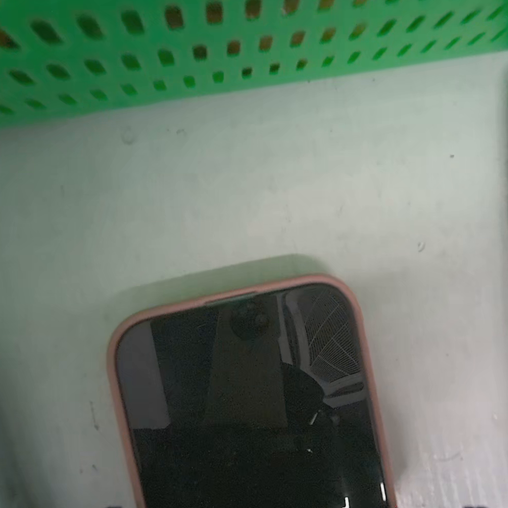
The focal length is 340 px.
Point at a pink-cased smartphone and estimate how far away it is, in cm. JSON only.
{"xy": [260, 444], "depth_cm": 10.3}
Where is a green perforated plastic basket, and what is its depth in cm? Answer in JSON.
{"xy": [234, 73], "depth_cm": 9.6}
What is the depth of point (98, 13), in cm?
6.5
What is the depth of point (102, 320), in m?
0.105
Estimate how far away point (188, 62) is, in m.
0.086
